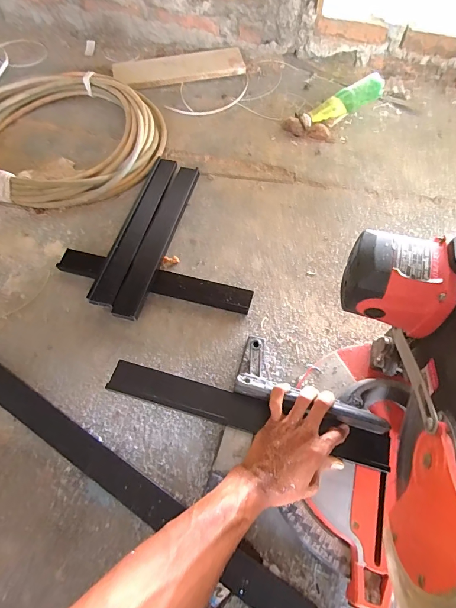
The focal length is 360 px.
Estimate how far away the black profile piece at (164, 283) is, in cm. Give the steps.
Opposite edges: (60, 259), (250, 302)
Actual size: about 37.6 cm
Size in the image = sqrt((250 - 60)^2 + (302 - 259)^2) = 195 px
Depth = focal length * actual size / size in the image = 360 * 37.6 / 195 = 69.4 cm
